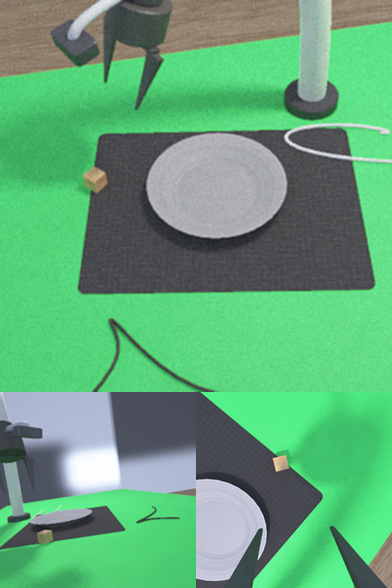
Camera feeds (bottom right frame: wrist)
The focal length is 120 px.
Question: In three-dimensional space, how far apart are the plate at (207, 528) and pixel (224, 539)?
Answer: Approx. 41 millimetres.

Question: camera to the plate at (207, 528) distance pls
Answer: Approx. 238 millimetres.

Question: What depth does the camera see the cube at (281, 463) at?
Answer: Approx. 217 millimetres.

